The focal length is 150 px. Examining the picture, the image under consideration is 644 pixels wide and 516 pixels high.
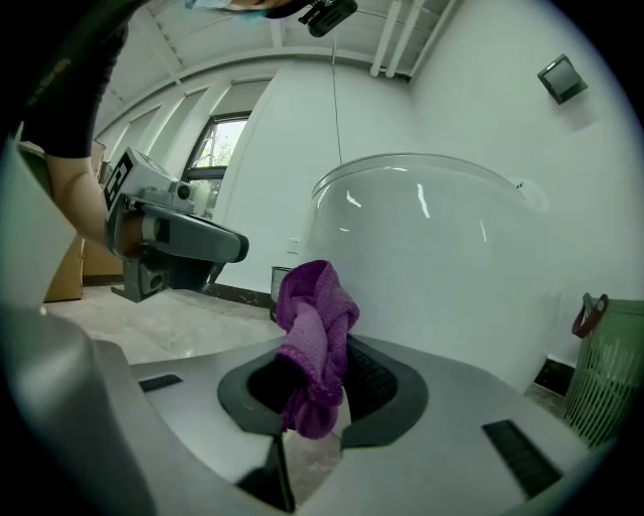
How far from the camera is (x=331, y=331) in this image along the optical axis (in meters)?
0.093

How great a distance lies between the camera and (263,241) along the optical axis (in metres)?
0.918

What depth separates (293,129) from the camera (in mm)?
965

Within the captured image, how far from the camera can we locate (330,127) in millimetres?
980

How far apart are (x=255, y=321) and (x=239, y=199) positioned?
78.9 cm

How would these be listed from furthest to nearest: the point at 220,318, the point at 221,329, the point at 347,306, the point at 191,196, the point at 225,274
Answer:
the point at 191,196
the point at 225,274
the point at 220,318
the point at 221,329
the point at 347,306

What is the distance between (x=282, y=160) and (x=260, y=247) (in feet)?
2.064

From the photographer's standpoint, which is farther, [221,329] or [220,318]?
[220,318]

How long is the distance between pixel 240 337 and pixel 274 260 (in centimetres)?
50.3

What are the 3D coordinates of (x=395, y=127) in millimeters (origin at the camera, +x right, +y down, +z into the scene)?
(637, -1144, 1016)

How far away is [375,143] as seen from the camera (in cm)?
99.2

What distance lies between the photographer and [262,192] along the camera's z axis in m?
0.931

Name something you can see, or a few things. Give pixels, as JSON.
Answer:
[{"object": "toilet bowl", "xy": [424, 263]}, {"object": "cloth", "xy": [314, 343]}]

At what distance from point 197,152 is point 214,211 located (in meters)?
1.056

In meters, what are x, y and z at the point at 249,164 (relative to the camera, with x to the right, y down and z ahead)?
(-0.535, -0.673, 0.935)

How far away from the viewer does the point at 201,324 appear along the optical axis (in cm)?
51.0

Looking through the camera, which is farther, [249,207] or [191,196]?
[191,196]

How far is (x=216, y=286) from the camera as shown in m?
0.878
